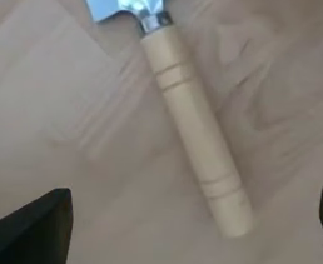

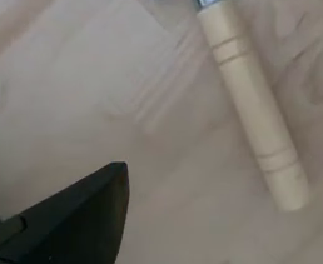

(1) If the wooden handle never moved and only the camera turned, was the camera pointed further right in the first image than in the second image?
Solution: yes
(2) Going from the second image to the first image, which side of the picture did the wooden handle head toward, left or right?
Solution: left
